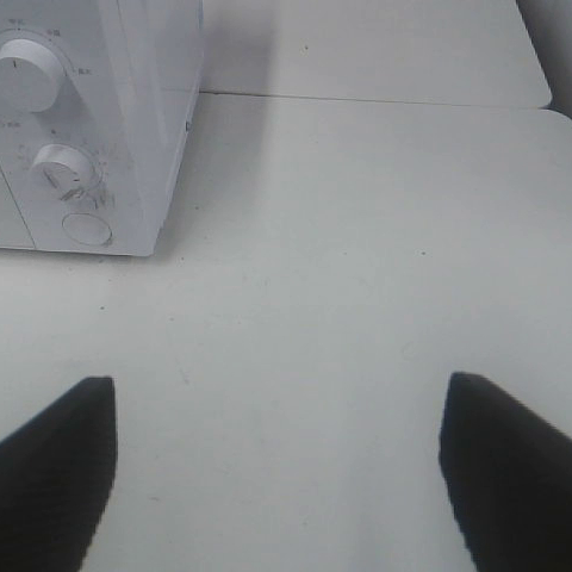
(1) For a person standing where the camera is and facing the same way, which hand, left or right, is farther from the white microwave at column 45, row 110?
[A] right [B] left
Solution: A
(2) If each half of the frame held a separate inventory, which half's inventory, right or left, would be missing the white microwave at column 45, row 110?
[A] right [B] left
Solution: A
